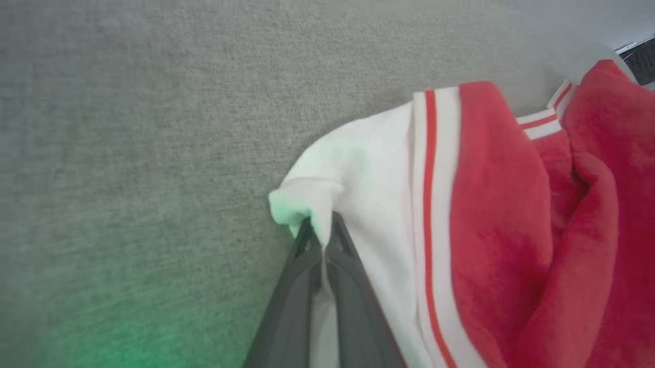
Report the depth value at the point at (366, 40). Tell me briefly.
14 cm from the camera.
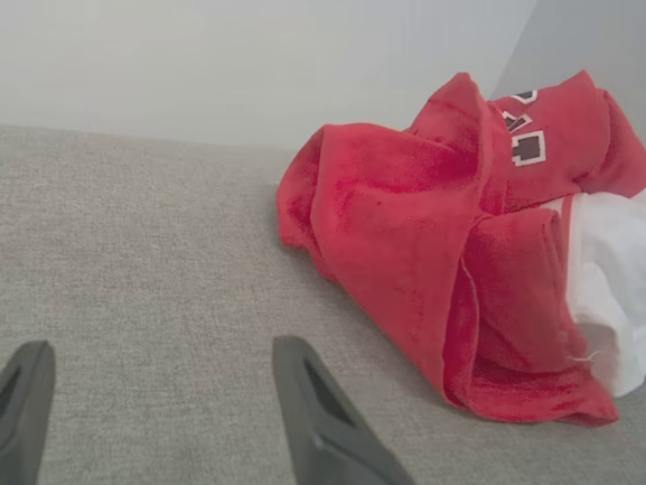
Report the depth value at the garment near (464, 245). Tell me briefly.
21 cm from the camera.
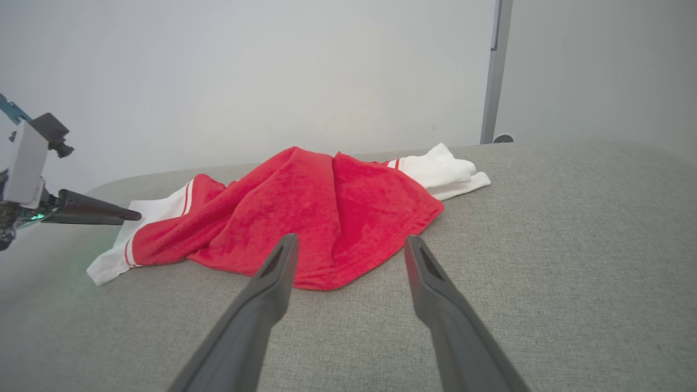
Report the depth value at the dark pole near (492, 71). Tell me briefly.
53 cm from the camera.
